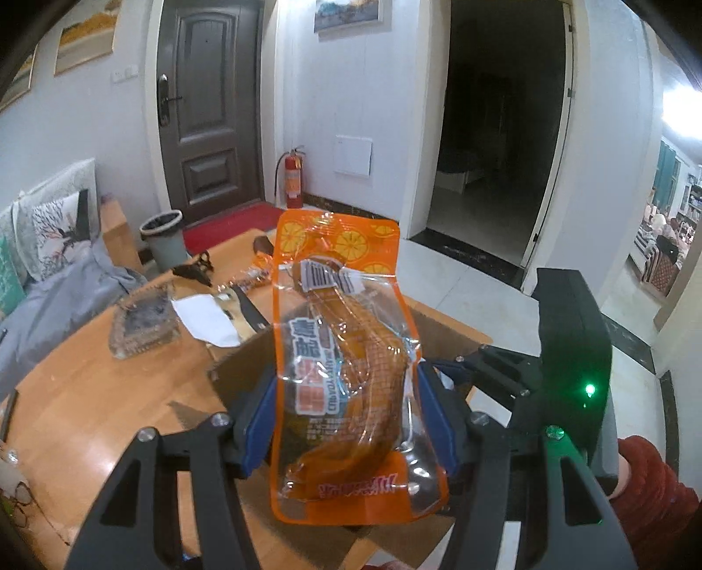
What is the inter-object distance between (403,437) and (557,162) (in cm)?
164.2

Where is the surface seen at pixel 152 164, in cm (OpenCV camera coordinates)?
(-119.6, -80.6, 116.0)

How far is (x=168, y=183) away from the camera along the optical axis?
1.457 m

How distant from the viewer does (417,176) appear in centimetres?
145.5

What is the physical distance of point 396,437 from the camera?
105mm

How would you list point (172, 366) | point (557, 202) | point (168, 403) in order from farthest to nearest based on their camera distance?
point (557, 202)
point (172, 366)
point (168, 403)

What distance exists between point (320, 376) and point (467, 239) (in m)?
1.934

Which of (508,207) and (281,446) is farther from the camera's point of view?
(508,207)

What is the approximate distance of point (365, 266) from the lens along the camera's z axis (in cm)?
15.7

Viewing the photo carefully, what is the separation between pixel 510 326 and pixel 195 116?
2.355 metres

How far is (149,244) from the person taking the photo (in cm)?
116.3

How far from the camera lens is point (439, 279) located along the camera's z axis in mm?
1399

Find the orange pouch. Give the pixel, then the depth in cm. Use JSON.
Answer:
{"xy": [347, 373], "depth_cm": 11.7}

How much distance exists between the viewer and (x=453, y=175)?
2685 mm

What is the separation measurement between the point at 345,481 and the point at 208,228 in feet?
6.854

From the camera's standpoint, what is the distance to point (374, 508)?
0.089m

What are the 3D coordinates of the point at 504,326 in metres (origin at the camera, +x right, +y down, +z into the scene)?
(0.737, 0.142, 1.130)

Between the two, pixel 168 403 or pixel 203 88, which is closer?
pixel 168 403
